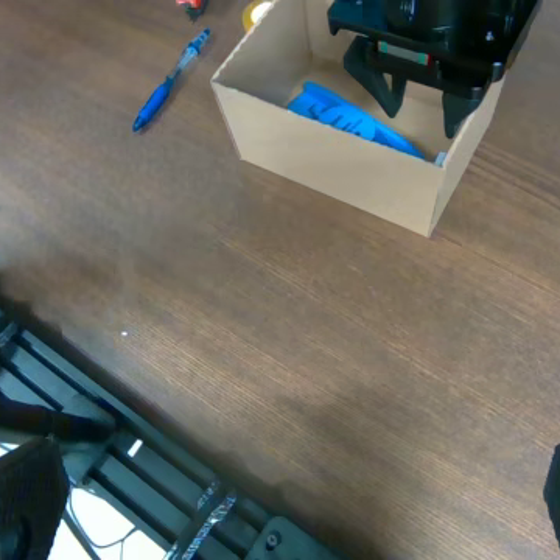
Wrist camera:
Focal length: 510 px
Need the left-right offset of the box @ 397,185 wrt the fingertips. 65 millimeters to the right, more or less.
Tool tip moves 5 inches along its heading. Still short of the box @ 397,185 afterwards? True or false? True
